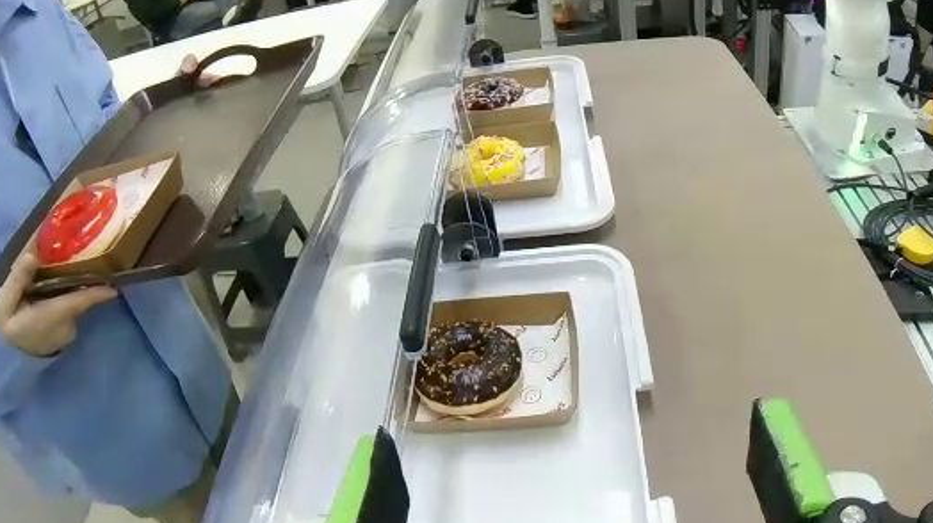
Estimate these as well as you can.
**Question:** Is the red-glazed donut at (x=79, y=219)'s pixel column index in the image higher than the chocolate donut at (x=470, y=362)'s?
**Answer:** no

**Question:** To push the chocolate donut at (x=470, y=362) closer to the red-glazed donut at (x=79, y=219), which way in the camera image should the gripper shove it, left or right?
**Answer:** left

